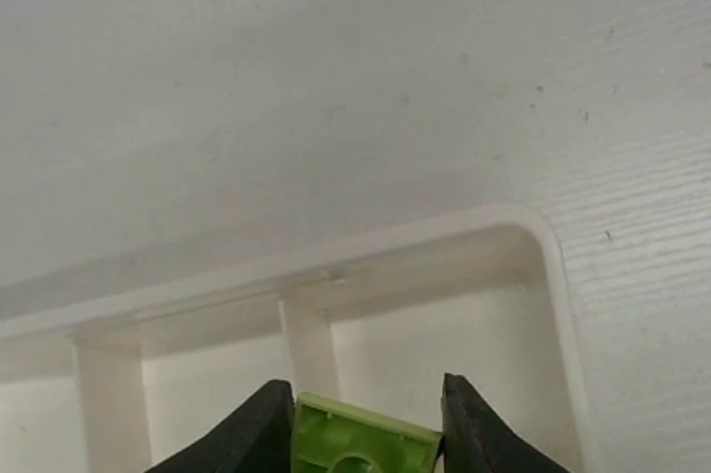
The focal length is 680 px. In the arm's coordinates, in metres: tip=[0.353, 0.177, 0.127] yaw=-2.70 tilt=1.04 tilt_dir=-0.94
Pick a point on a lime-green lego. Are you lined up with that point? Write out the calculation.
Lime-green lego: at (364, 465)
Spot straight below the gripper: (368, 393)
Gap right in the picture ≈ 0.001 m
Gap up in the picture ≈ -0.015 m
Picture right, in the arm's axes = (cos(yaw), sin(yaw)) = (cos(-2.70), sin(-2.70)) = (-0.904, -0.427)
Picture up, in the arm's axes = (-sin(yaw), cos(yaw)) = (0.427, -0.904)
Move = gap right · picture right + gap up · picture up = 0.001 · (-0.904, -0.427) + (-0.015) · (0.427, -0.904) = (-0.007, 0.013) m
Goal = tip + move = (0.353, 0.177) + (-0.007, 0.013) = (0.346, 0.190) m
Length of the move = √((-0.007)² + 0.013²) = 0.015 m
Lined up (within 0.02 m)? 0.015 < 0.02, so yes
